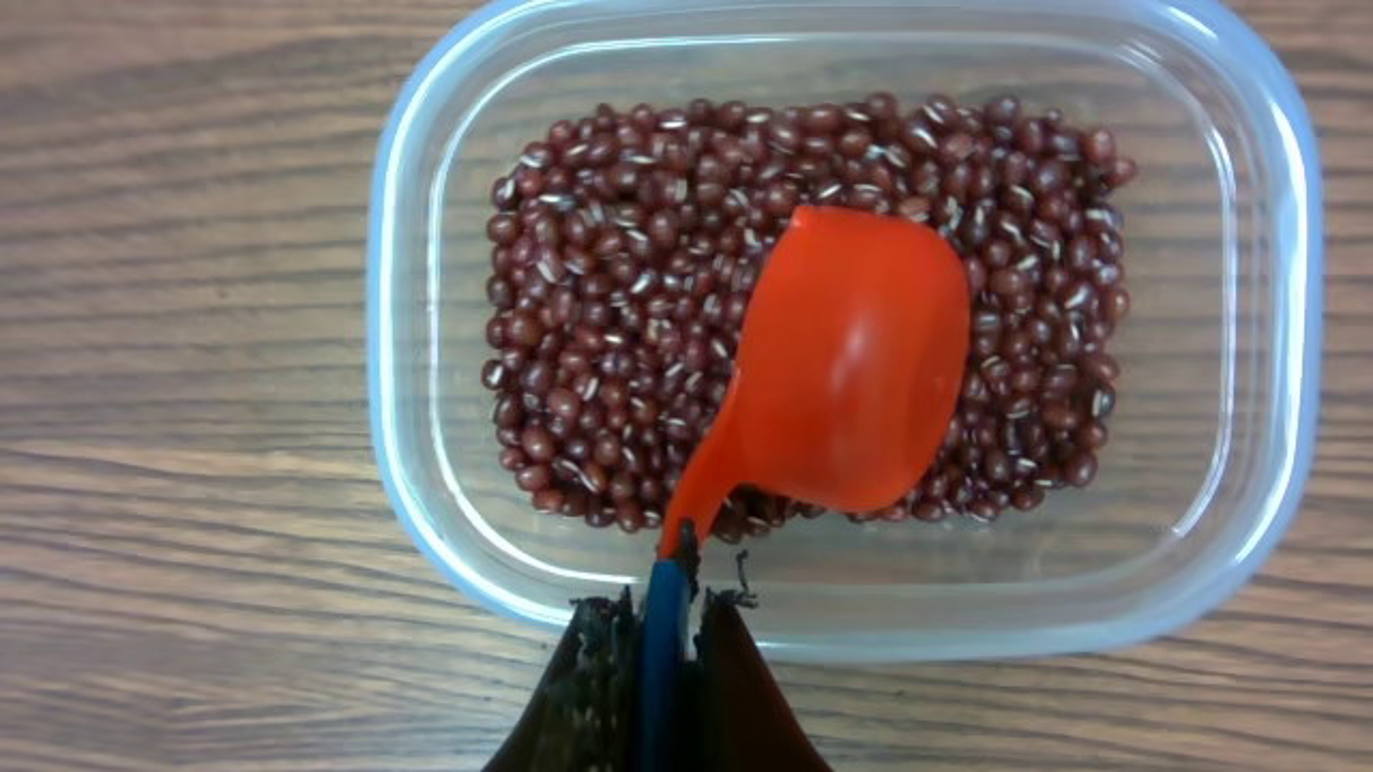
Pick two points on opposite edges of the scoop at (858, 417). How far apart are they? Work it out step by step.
True size ≈ 4.3 cm
Edges: (737, 369), (936, 449)
Size in pixels = sqrt((936 - 737)^2 + (449 - 369)^2) = 214 px
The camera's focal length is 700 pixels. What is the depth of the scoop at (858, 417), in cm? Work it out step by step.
Depth = focal length * true size / size in pixels = 700 * 4.3 / 214 = 14.1 cm
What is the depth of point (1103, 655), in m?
0.18
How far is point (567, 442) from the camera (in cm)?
15.5
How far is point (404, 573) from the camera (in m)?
0.20
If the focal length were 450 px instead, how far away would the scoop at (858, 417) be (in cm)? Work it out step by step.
Depth = focal length * true size / size in pixels = 450 * 4.3 / 214 = 9.0 cm
